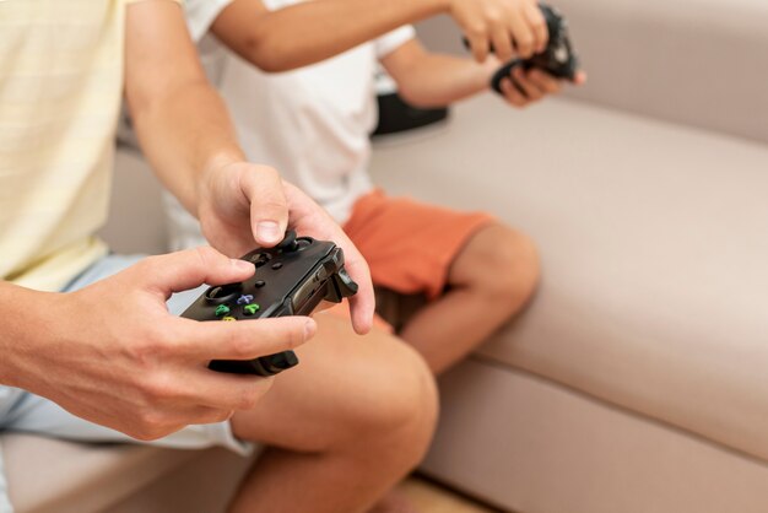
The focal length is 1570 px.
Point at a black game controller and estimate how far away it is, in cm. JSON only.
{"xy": [276, 293], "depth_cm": 100.6}
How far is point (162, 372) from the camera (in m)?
0.980
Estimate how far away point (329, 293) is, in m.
1.053
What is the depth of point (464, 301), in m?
1.489
